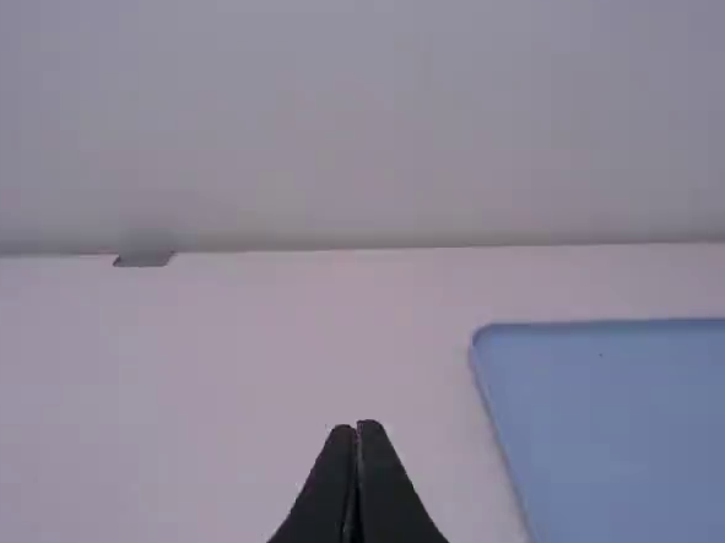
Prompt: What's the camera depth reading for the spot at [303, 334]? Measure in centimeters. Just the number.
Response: 43.8

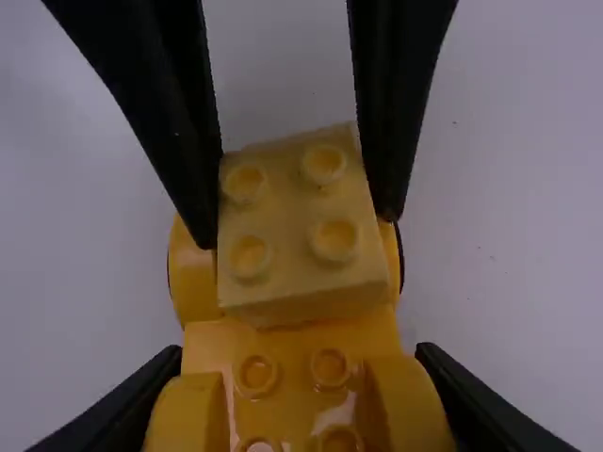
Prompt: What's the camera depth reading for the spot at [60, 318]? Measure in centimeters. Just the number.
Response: 11.6

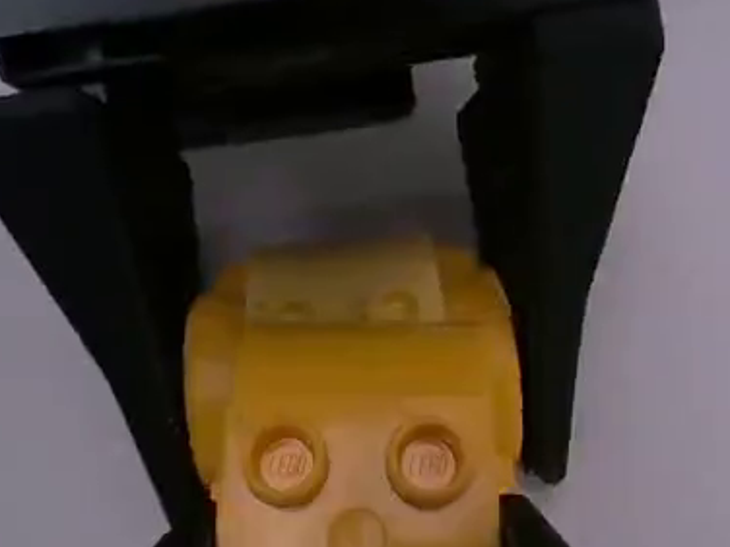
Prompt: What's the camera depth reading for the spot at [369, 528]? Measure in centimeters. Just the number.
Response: 8.3

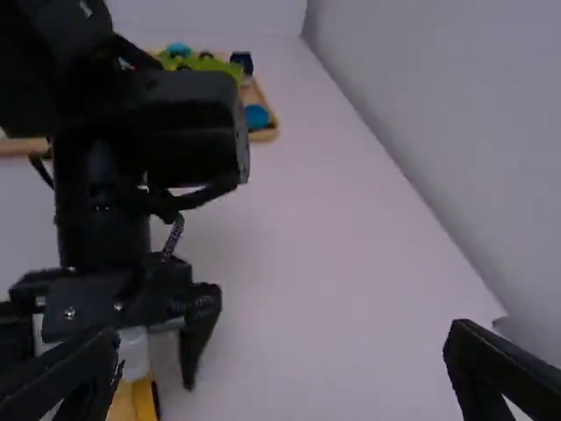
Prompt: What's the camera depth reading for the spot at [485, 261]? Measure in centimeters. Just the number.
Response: 42.9

